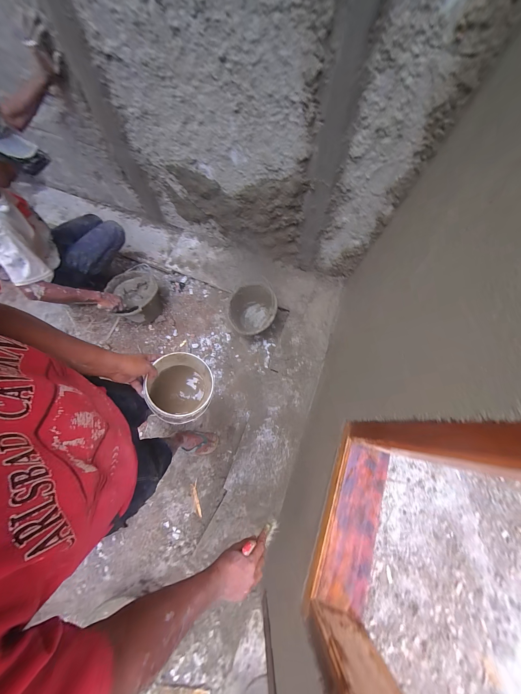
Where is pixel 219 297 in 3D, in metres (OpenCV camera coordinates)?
(-0.269, -0.325, 1.537)

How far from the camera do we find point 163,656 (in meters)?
0.329

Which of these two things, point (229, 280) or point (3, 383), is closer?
point (3, 383)

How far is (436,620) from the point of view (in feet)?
3.337

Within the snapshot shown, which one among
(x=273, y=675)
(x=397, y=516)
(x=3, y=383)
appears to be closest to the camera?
(x=3, y=383)

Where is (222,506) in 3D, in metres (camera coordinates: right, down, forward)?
(-0.186, 0.795, 1.167)

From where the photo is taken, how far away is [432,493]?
3.868ft

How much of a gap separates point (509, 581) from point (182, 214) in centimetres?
251.6

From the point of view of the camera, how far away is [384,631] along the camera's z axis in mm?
1008

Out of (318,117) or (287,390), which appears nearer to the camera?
(318,117)

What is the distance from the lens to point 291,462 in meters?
1.201

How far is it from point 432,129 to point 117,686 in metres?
1.454

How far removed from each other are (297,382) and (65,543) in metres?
1.171

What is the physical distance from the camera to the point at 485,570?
3.513ft

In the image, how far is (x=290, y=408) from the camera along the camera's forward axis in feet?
4.214

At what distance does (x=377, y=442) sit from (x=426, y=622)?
3.784 feet

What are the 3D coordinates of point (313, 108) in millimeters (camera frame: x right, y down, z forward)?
(188, -845, 833)

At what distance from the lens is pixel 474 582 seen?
103.6cm

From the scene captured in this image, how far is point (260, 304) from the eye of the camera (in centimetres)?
147.0

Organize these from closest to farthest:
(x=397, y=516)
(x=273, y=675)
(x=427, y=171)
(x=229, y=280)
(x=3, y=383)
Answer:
(x=3, y=383) → (x=273, y=675) → (x=427, y=171) → (x=397, y=516) → (x=229, y=280)

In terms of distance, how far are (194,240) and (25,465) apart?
1.610 metres

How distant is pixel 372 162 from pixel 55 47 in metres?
1.309

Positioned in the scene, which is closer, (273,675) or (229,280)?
(273,675)
